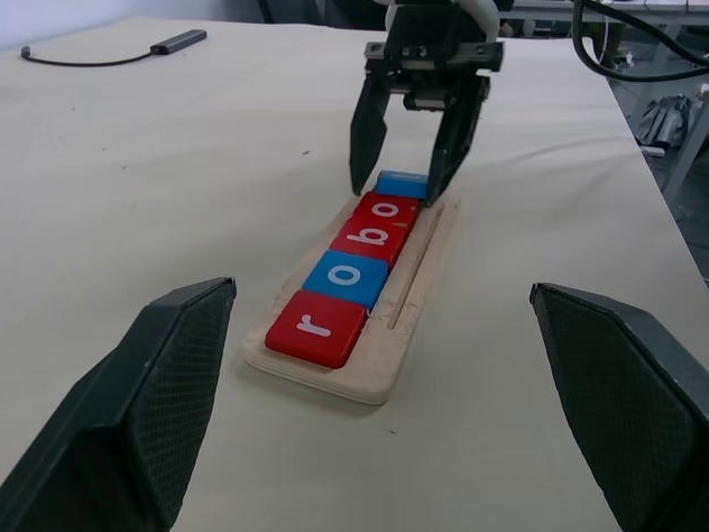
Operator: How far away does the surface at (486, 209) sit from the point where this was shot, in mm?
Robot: 254 mm
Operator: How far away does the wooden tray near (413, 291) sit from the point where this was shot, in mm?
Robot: 184 mm
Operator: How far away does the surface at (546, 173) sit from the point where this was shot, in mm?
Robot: 296 mm
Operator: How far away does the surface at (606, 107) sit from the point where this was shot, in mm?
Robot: 406 mm
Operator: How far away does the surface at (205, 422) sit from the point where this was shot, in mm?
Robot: 86 mm
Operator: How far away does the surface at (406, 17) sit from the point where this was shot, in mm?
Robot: 226 mm
